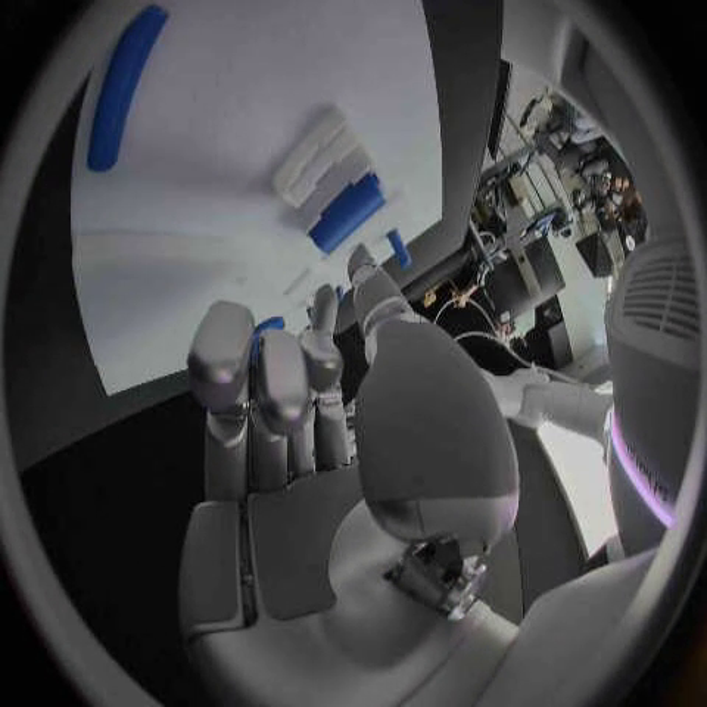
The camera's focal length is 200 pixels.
Measured from the camera, the spot at 516,289 sits behind the spot at 451,150 by 30 in.
Of the pair the spot at 211,237 and the spot at 424,282, the one farther out is the spot at 424,282.
From the viewpoint of this photo, the blue block seen at 346,214 is 5 in away.
As far as I can tell, the spot at 386,255 is 13 in from the camera.
The spot at 217,273 appears at a camera distance of 6 in.
From where the picture was taken, the spot at 217,254 is about 5 in away.
